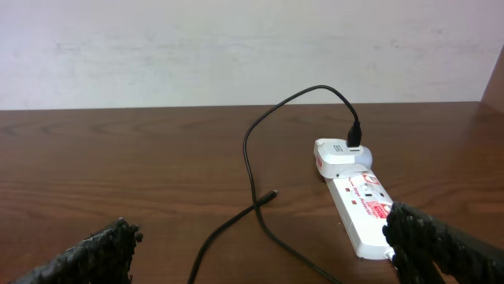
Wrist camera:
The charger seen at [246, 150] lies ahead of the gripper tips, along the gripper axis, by 32.5 cm.
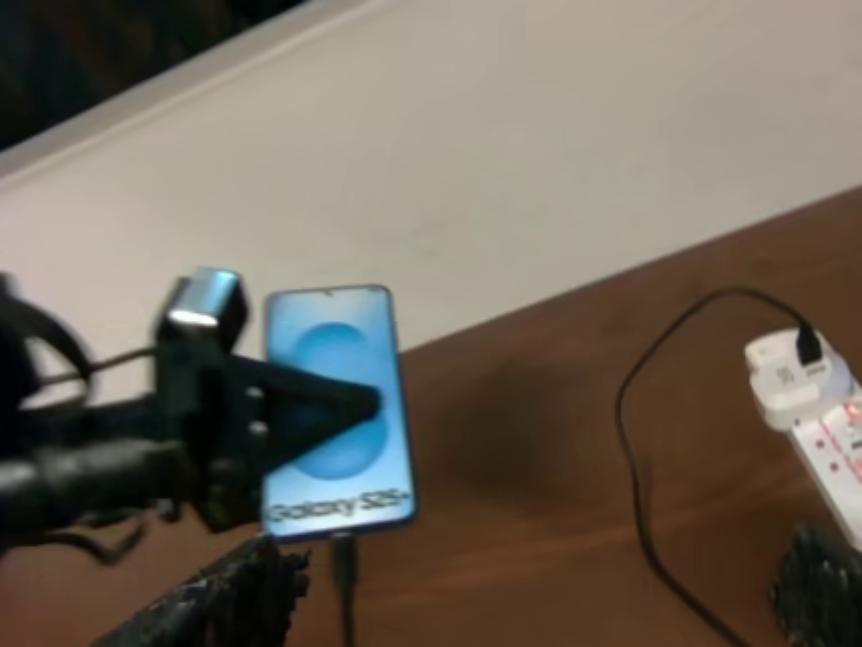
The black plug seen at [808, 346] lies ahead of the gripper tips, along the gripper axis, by 37.2 cm.
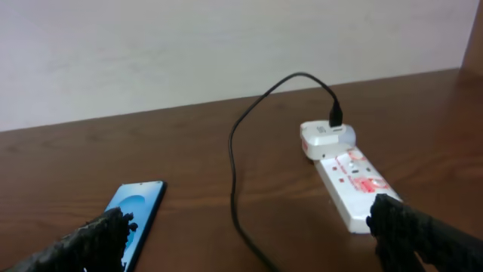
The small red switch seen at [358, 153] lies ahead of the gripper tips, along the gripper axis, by 22.4 cm.
